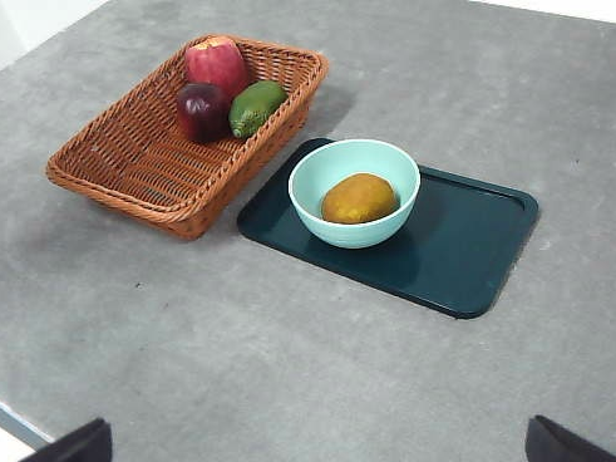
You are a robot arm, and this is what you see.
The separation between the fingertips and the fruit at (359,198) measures 42 cm.
